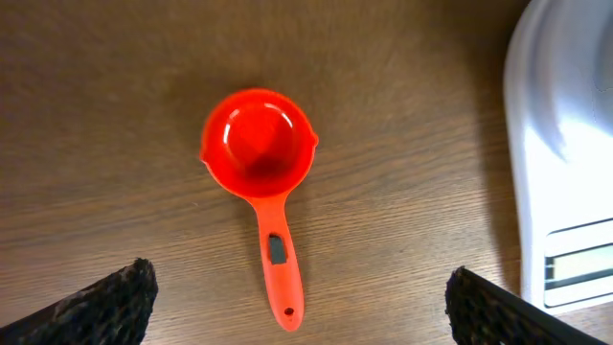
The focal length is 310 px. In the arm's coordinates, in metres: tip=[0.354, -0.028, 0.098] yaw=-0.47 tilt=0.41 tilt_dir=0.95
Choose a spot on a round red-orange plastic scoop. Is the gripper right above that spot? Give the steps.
Round red-orange plastic scoop: pixel (259, 135)
Going straight down, the gripper lands at: (294, 217)
Offset right in the image ≈ -0.022 m
Offset up in the image ≈ 0.050 m
Image right, in the arm's axes = (cos(yaw), sin(yaw)) = (cos(-0.47), sin(-0.47)) = (0.892, -0.453)
Image up, in the arm's axes = (-sin(yaw), cos(yaw)) = (0.453, 0.892)
Move = offset right × image right + offset up × image up = -0.022 × (0.892, -0.453) + 0.050 × (0.453, 0.892) = (0.003, 0.055) m
New position = tip + move = (0.354, -0.028) + (0.003, 0.055) = (0.357, 0.027) m
Length of the move = √(0.003² + 0.055²) = 0.055 m
Lined up (within 0.02 m)? 0.055 ≥ 0.02, so no
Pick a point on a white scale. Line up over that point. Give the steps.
White scale: pixel (558, 73)
Going straight down, the gripper lands at: (294, 217)
Offset right in the image ≈ 0.141 m
Offset up in the image ≈ 0.085 m
Image right, in the arm's axes = (cos(yaw), sin(yaw)) = (cos(-0.47), sin(-0.47)) = (0.892, -0.453)
Image up, in the arm's axes = (-sin(yaw), cos(yaw)) = (0.453, 0.892)
Move = offset right × image right + offset up × image up = 0.141 × (0.892, -0.453) + 0.085 × (0.453, 0.892) = (0.164, 0.012) m
New position = tip + move = (0.354, -0.028) + (0.164, 0.012) = (0.518, -0.016) m
Length of the move = √(0.164² + 0.012²) = 0.164 m
Lined up before moving (within 0.02 m)? 0.164 ≥ 0.02, so no
